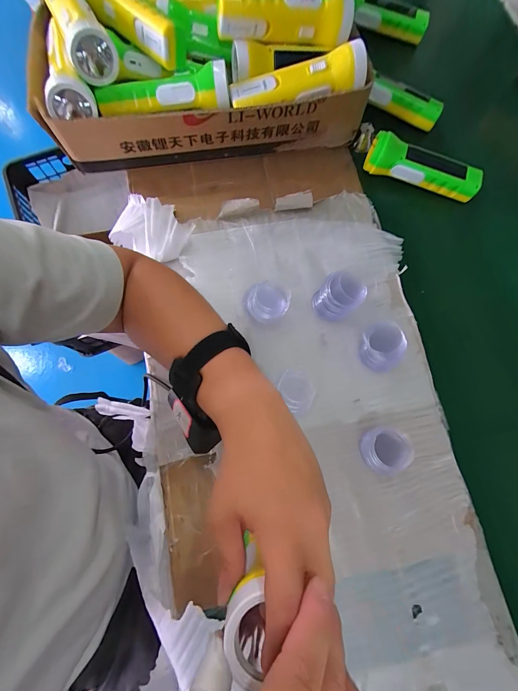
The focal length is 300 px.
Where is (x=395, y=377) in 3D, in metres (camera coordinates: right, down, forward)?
(0.166, 0.041, 0.366)

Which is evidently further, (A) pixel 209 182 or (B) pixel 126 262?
(A) pixel 209 182

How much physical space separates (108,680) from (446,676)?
39.2cm

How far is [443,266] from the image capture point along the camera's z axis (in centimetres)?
57.7

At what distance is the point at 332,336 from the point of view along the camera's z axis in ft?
1.255

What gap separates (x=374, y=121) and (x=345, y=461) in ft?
1.575

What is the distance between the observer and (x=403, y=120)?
1.553ft

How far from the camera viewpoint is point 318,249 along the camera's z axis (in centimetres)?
42.0

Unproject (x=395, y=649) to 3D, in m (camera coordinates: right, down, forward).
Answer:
(0.137, 0.306, 0.287)

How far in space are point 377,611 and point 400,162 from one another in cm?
54.9

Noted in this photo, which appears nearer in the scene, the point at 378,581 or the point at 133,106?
the point at 378,581

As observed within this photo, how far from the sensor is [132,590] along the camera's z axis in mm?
351

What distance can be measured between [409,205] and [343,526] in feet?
1.600

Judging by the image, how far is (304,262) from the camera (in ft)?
1.351

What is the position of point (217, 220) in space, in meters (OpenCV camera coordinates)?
(-0.058, -0.172, 0.422)

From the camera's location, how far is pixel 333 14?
37.4cm

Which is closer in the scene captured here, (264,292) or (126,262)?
(126,262)

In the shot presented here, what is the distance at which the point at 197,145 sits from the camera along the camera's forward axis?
0.413m

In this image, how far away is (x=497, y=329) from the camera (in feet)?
2.071

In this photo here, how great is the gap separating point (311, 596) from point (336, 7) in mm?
570

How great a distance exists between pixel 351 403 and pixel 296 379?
0.237ft
